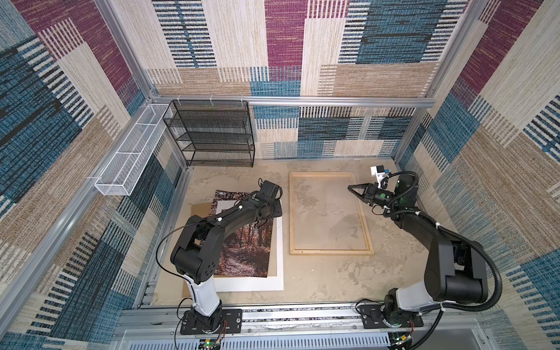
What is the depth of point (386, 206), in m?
0.722
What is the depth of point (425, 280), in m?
0.504
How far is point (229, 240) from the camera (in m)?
0.939
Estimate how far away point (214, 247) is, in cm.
48.4
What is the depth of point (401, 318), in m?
0.691
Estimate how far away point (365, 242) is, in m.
0.924
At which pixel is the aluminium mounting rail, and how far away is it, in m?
(272, 329), 0.738 m
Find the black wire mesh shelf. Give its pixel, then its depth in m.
(209, 133), 1.127 m
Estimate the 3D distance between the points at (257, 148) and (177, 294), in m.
0.757
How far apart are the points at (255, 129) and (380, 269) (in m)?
0.843
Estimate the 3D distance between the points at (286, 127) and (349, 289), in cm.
77.2
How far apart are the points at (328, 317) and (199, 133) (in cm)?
98.8
